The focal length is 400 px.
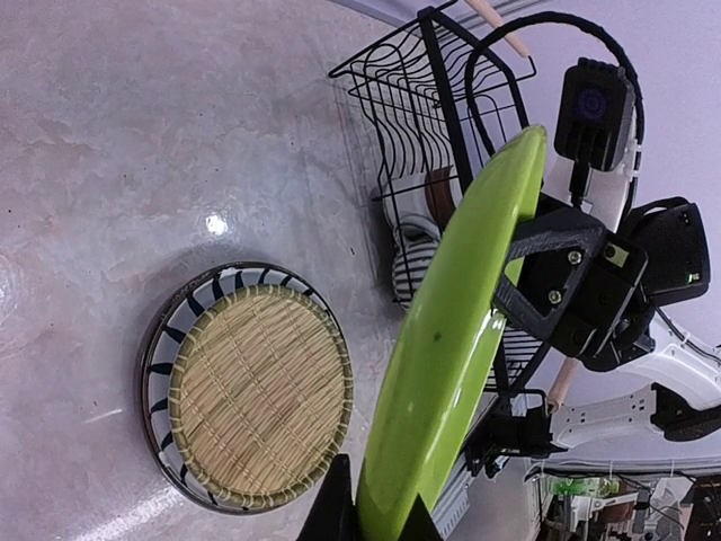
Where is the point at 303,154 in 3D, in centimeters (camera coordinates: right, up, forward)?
(-6.2, 12.4, 40.8)

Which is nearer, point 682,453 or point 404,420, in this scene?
point 404,420

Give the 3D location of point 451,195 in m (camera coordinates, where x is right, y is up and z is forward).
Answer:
(0.096, 0.081, 0.415)

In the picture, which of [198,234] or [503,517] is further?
[503,517]

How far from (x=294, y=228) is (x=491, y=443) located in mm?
521

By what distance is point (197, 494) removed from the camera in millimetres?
236

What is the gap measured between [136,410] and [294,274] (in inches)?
6.88

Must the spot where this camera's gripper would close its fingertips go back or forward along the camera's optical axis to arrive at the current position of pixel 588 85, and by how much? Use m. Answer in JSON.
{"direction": "forward", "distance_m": 0.060}

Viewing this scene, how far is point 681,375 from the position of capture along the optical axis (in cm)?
28.6

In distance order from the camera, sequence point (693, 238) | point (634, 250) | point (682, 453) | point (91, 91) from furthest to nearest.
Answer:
point (682, 453)
point (91, 91)
point (693, 238)
point (634, 250)

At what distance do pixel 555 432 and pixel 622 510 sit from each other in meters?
1.144

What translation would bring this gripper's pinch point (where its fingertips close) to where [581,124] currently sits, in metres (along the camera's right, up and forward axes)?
(0.106, 0.122, 0.070)

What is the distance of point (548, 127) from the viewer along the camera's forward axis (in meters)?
0.674

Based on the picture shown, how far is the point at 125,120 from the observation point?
26.0cm

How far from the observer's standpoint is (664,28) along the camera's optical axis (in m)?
0.472

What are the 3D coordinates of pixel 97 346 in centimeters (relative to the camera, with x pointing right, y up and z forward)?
(-18.3, -5.2, 23.1)

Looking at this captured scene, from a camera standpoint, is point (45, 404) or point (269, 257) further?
point (269, 257)

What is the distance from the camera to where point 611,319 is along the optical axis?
173 millimetres

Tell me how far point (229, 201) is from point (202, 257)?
5.8cm

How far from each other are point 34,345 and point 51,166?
0.406 feet

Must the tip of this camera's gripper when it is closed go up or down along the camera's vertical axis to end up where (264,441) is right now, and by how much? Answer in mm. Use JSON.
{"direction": "down", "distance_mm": 83}

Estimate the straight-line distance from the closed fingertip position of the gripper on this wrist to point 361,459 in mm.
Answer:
354

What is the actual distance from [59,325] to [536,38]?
2.770 feet

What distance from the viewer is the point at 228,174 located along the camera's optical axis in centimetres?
33.4

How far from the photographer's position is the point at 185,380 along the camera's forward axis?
0.790 feet

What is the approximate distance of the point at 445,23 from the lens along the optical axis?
1.242ft

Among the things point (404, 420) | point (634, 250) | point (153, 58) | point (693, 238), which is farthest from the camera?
point (153, 58)
